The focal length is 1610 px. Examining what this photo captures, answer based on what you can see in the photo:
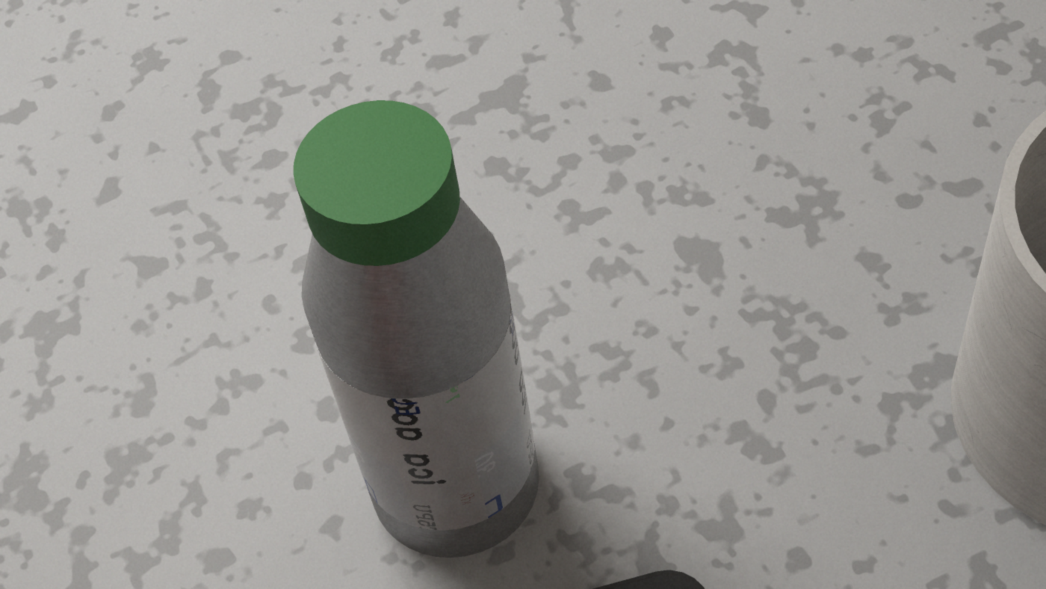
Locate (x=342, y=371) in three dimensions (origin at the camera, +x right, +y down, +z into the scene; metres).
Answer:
(-0.037, 0.016, 0.331)

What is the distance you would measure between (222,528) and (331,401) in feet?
0.144

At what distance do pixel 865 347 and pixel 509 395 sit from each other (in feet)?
0.367

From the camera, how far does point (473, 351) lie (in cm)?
32.6

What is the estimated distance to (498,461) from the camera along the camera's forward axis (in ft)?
1.196

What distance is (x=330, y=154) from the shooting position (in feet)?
0.994

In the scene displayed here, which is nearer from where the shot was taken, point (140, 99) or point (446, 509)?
point (446, 509)

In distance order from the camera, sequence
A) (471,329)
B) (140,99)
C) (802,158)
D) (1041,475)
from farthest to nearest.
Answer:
(140,99), (802,158), (1041,475), (471,329)

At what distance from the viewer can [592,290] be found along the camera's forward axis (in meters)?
0.433

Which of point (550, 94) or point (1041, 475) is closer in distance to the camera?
point (1041, 475)

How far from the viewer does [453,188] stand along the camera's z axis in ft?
0.995

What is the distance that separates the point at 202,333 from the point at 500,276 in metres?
0.137

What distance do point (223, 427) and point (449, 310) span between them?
12.5 cm

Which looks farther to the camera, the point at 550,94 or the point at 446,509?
the point at 550,94

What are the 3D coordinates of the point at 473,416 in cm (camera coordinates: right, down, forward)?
(-1.1, 2.6, 34.4)

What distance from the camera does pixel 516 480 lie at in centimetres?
37.9

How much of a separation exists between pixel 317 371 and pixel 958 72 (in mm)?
203

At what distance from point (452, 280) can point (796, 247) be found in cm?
15.0

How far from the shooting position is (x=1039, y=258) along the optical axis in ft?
1.311

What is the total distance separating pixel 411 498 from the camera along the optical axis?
36.8 cm

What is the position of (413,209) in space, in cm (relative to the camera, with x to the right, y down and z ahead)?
(-2.0, -1.5, 29.3)

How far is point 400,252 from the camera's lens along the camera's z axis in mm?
301

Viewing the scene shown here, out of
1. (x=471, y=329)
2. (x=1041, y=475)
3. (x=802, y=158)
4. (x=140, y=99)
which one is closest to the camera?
(x=471, y=329)
